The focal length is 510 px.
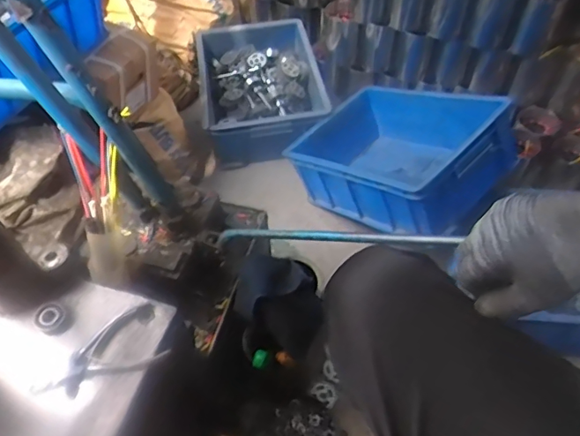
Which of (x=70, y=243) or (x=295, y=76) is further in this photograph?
(x=295, y=76)

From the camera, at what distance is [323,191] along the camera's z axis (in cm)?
109.0

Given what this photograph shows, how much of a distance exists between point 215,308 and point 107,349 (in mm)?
242

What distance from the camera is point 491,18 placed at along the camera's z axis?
3.629 ft

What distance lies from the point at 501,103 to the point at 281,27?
0.627 meters

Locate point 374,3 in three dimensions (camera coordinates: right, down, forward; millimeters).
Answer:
(182, -461, 1093)

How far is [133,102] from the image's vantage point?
104.9 centimetres

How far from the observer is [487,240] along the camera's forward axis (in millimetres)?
426

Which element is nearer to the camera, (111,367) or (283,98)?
(111,367)

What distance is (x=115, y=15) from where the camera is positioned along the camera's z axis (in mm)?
1317

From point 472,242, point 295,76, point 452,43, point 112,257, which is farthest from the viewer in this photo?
point 295,76

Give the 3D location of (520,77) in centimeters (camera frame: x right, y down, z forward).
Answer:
(57.2, -34.9, 125.7)

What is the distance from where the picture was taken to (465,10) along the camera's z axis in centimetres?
107.6

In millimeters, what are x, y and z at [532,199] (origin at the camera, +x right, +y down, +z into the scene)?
(212, -17, 441)

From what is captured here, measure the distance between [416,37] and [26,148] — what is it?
818 mm

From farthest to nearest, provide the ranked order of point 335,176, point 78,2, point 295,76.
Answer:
point 295,76
point 335,176
point 78,2

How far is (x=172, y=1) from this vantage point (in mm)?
1286

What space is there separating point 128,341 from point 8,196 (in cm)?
32.7

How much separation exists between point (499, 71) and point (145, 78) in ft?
2.766

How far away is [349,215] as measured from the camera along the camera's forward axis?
1.078 metres

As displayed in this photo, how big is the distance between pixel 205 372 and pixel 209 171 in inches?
21.86

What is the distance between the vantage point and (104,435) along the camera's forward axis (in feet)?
1.555

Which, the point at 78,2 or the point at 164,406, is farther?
the point at 78,2
